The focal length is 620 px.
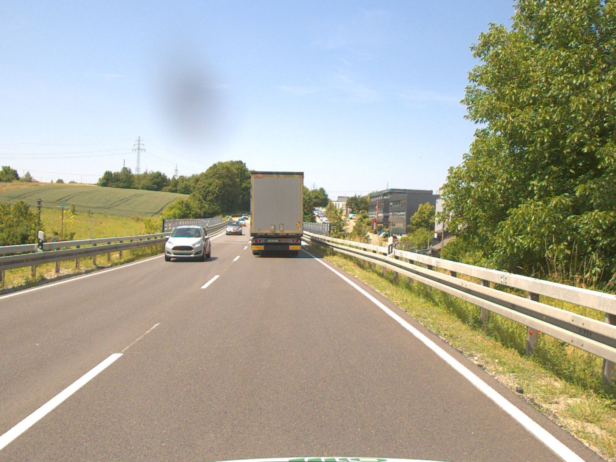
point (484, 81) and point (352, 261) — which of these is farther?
point (352, 261)

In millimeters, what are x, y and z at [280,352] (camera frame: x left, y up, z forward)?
(335, -1423, 7653)

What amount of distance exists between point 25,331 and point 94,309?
91.8 inches

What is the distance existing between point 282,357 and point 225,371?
2.79ft

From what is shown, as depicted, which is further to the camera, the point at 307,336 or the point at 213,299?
the point at 213,299

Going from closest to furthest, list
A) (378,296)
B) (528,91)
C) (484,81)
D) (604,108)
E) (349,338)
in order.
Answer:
(349,338) < (378,296) < (604,108) < (528,91) < (484,81)

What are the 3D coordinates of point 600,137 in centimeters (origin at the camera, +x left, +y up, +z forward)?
(-893, 272, 1900)

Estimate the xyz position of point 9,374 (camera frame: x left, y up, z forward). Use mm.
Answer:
(3048, -1393, 6346)

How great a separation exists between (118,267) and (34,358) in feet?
51.4

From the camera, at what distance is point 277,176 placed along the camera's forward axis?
2917 centimetres

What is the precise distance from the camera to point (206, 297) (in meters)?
13.3

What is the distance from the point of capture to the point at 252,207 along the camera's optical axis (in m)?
29.3

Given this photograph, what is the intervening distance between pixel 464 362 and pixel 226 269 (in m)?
15.4

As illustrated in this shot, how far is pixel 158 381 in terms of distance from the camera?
20.4 ft

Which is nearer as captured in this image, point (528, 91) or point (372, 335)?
point (372, 335)

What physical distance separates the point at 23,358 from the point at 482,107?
1626 centimetres

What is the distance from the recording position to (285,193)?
29.3m

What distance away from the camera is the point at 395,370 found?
6.73 meters

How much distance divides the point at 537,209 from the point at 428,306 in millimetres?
7101

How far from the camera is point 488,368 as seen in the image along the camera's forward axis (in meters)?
6.97

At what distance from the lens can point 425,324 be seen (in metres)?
9.96

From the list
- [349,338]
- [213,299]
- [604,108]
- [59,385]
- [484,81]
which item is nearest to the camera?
[59,385]

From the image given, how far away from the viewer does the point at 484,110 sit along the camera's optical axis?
19.8m
